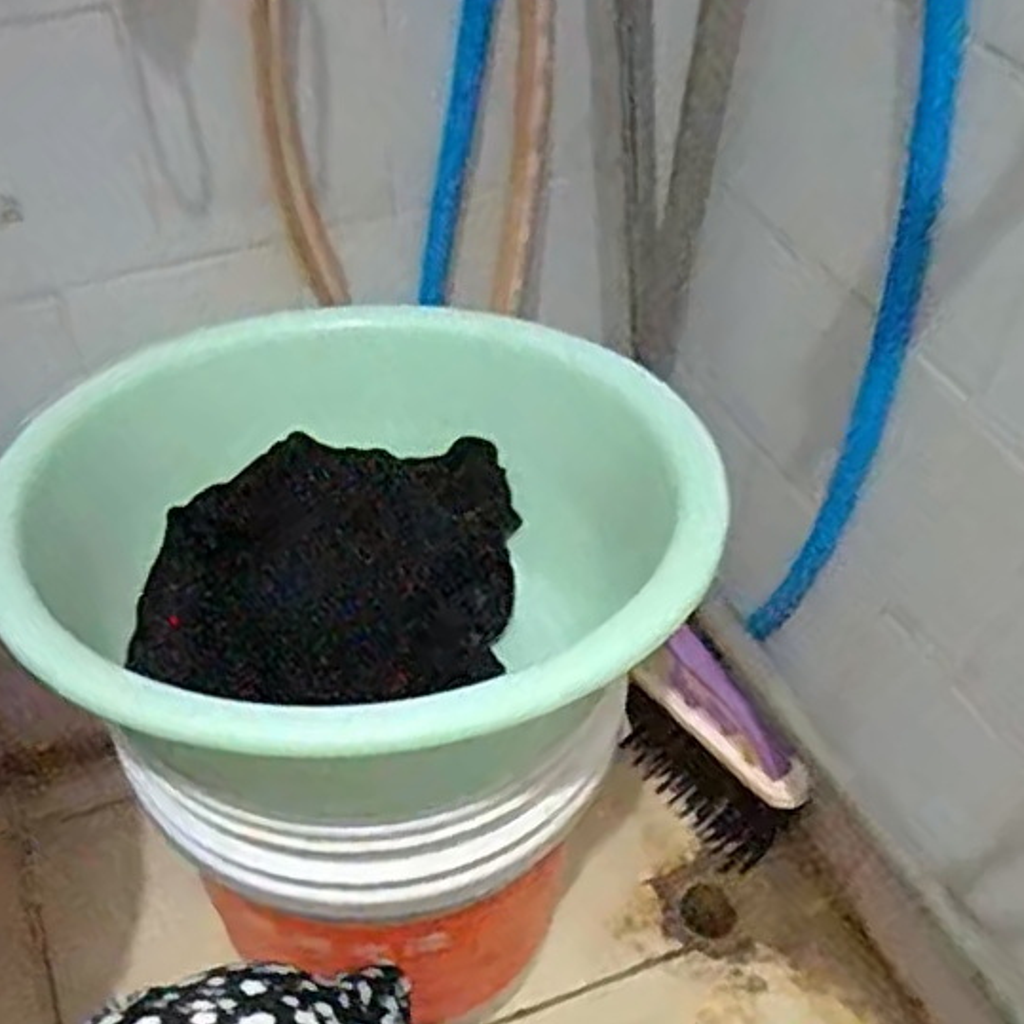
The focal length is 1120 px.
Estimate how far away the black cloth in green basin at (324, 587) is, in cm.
64.0
